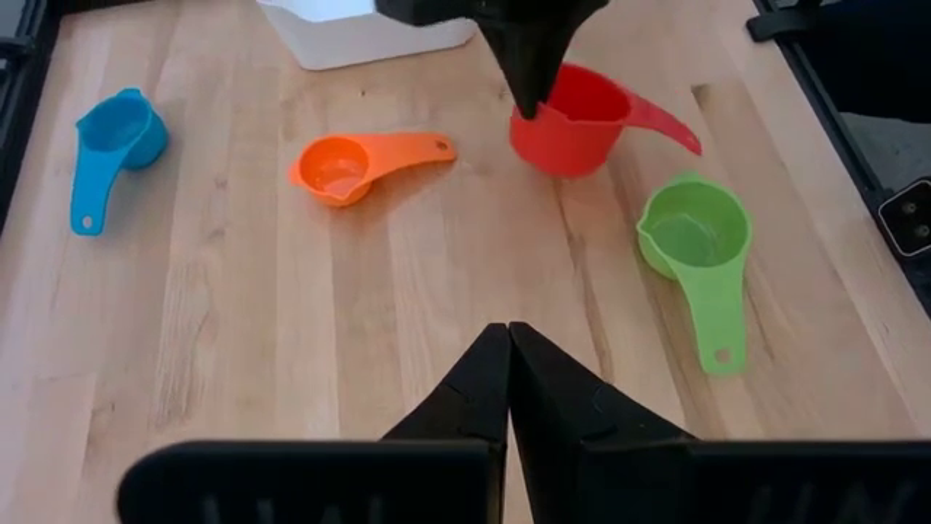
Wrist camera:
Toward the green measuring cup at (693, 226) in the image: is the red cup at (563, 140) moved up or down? Down
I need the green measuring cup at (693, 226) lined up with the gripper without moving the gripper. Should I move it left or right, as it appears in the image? Left
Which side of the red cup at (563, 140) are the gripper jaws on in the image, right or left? Left
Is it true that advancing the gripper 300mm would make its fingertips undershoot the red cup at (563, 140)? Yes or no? No
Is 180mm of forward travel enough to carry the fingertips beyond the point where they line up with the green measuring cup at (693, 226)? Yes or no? No
